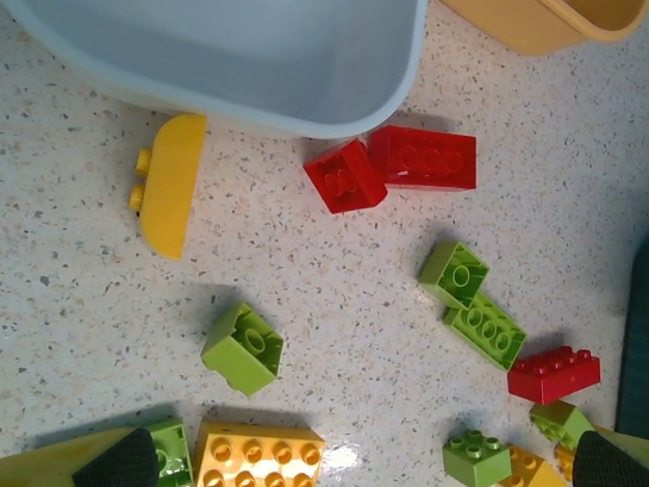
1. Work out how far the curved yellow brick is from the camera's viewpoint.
19.4cm
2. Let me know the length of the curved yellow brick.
5.5cm
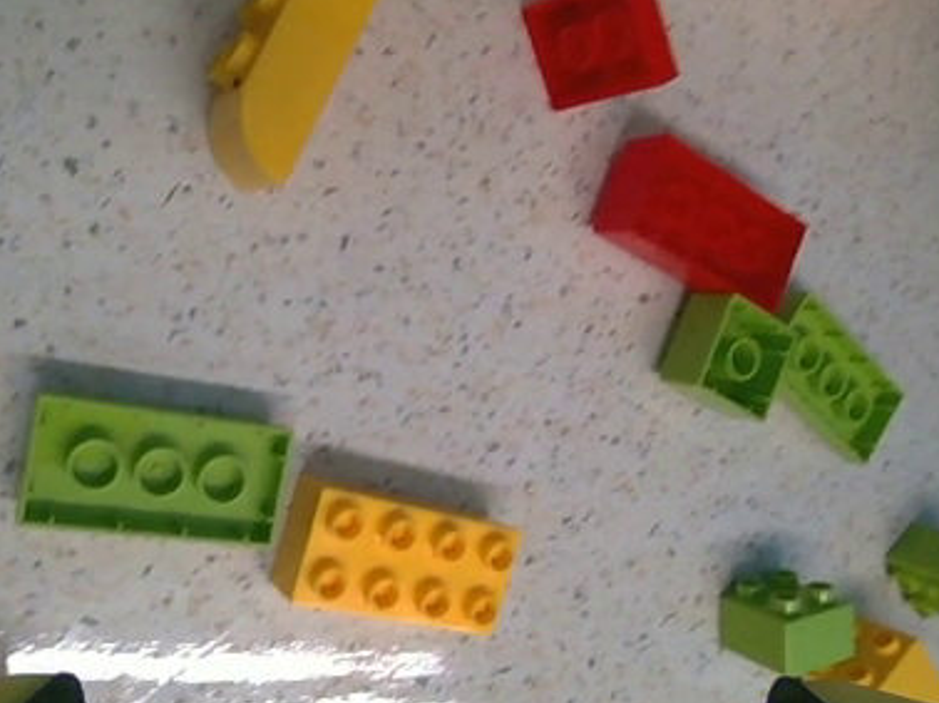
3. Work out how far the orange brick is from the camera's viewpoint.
26.0cm
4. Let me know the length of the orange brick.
6.6cm
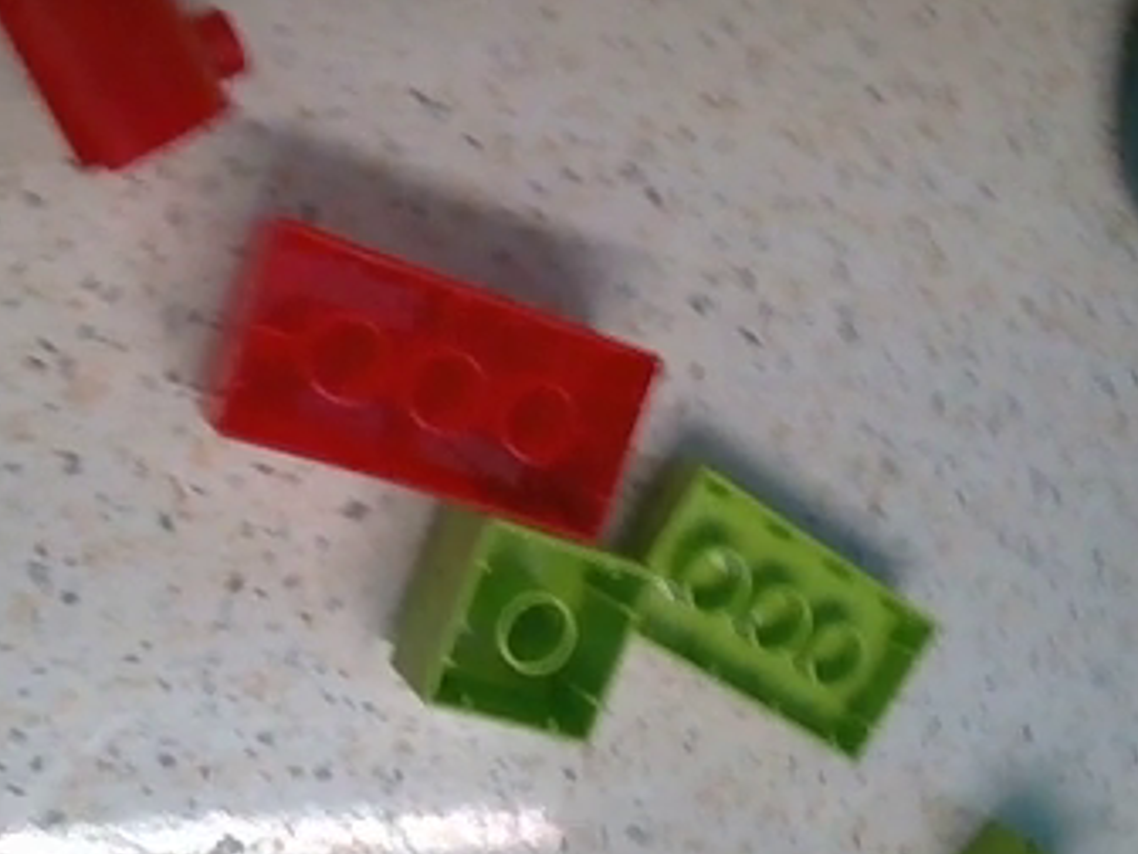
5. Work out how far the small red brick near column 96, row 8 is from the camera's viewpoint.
14.8cm
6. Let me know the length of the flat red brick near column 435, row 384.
6.6cm
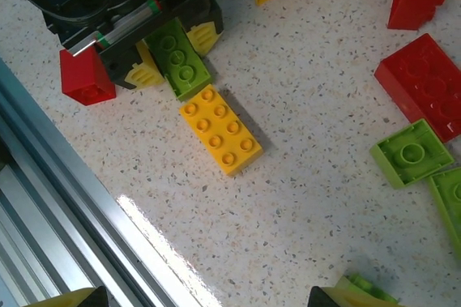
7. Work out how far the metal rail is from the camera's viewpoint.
28.1cm
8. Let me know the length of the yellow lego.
6.5cm
